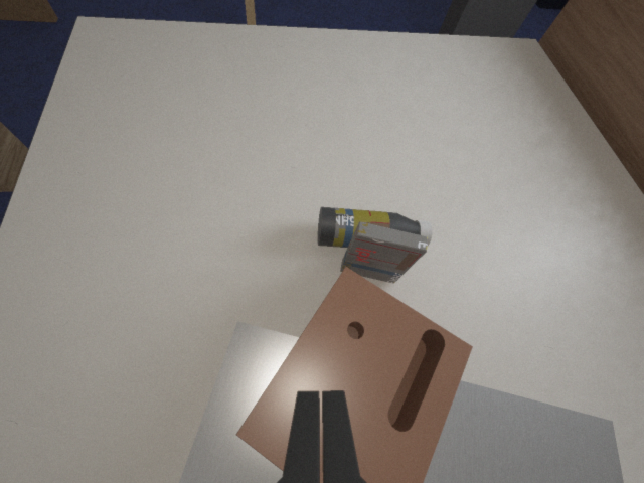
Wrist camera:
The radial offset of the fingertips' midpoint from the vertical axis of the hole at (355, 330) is 6 cm.
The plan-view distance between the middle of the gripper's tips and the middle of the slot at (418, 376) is 9 cm.
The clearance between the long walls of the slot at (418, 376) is 2 cm.
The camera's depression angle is 63°.
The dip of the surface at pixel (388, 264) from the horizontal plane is 90°.
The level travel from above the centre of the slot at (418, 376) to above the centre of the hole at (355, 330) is 6 cm.
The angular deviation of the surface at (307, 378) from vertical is 90°.
